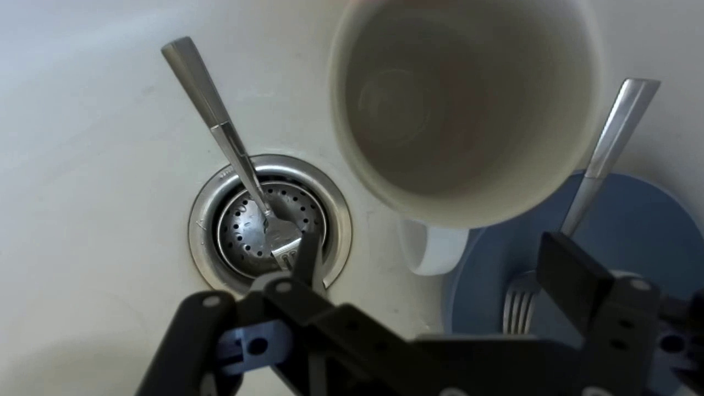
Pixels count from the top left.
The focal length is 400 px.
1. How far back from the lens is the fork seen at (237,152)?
I'd estimate 269 millimetres.
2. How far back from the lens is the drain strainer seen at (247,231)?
I'd estimate 285 millimetres.
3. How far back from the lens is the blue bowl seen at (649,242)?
I'd estimate 264 millimetres.
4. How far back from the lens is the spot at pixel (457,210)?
I'd estimate 154 millimetres.
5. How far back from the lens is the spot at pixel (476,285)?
I'd estimate 286 millimetres.
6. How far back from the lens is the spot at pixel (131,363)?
I'd estimate 278 millimetres.
